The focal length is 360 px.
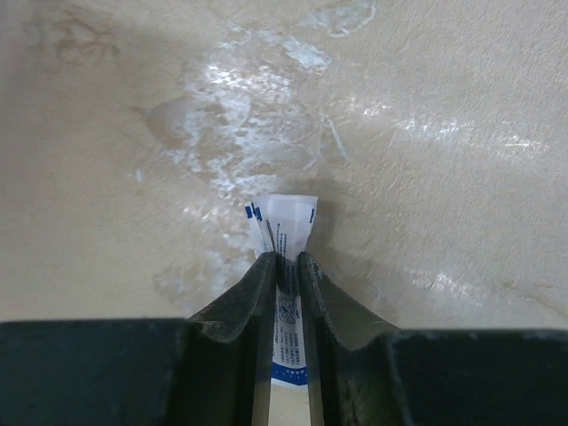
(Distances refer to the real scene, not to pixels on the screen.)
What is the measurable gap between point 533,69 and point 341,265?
0.113m

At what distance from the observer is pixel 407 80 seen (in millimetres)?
149

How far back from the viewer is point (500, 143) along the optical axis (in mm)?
146

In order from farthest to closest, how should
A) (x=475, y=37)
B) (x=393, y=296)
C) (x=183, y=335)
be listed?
(x=393, y=296) → (x=475, y=37) → (x=183, y=335)

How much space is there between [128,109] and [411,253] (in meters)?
0.151

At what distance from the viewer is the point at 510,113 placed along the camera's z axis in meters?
0.143

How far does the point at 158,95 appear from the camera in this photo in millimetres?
170

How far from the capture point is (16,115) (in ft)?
0.614

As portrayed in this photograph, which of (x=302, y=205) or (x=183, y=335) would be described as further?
(x=302, y=205)

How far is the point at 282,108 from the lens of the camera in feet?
0.527

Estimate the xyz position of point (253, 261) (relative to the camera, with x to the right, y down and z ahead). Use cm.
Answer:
(-1.5, 2.4, 17.7)

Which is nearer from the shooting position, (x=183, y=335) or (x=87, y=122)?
(x=183, y=335)

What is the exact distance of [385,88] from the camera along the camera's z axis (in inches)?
5.94

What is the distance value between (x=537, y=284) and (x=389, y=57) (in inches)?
4.64

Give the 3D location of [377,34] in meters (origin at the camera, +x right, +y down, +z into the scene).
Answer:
(0.039, -0.074, 0.148)

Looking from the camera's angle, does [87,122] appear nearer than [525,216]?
No

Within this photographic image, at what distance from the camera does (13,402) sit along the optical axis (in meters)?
0.030

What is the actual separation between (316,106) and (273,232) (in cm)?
5.9

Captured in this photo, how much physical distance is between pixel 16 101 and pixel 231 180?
4.78 inches

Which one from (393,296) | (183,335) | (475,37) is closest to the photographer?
(183,335)

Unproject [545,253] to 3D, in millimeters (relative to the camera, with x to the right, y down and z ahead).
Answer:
(113, 17, 150)

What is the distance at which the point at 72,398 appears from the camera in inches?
1.17
